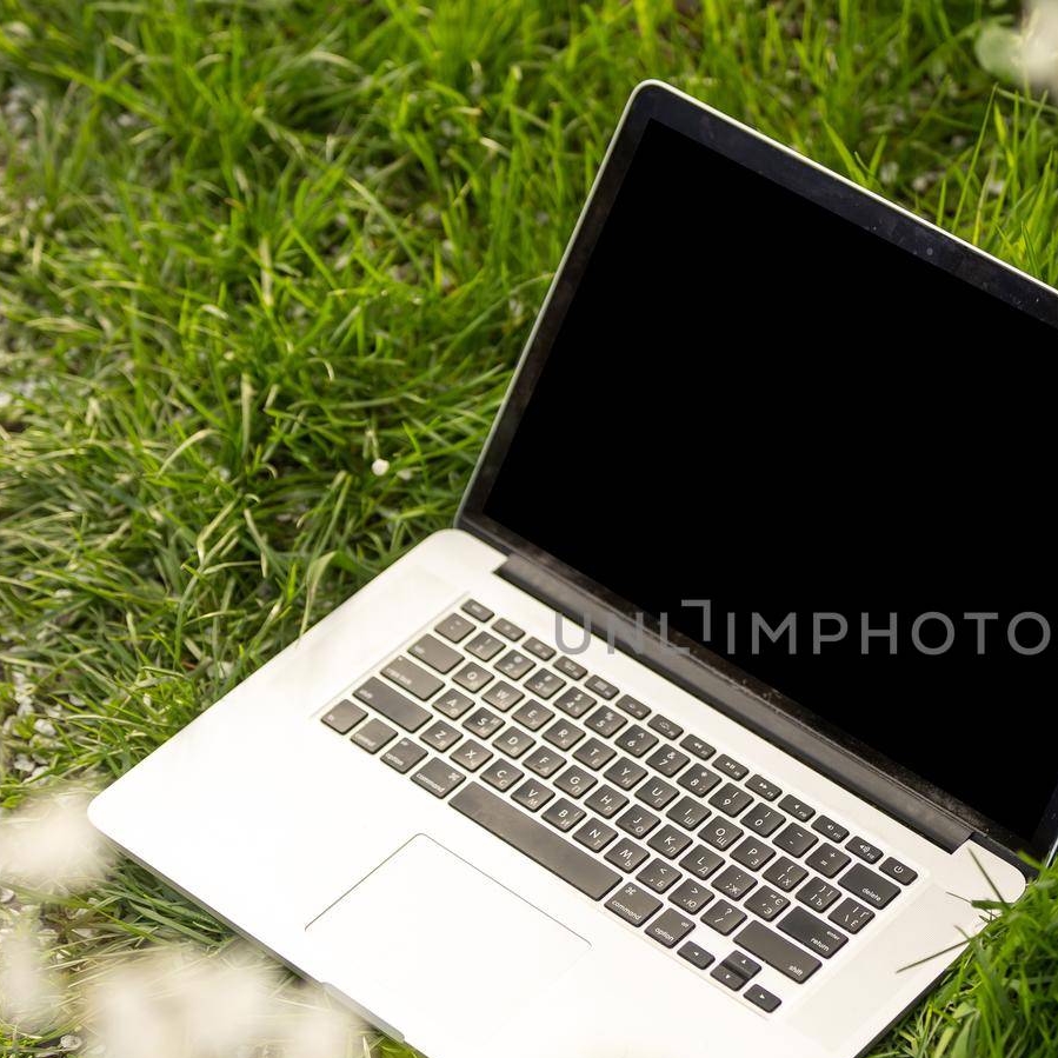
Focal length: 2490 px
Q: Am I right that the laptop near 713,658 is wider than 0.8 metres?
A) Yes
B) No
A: B
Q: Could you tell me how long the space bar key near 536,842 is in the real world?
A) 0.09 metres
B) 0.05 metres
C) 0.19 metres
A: A
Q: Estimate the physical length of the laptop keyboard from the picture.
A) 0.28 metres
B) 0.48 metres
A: A
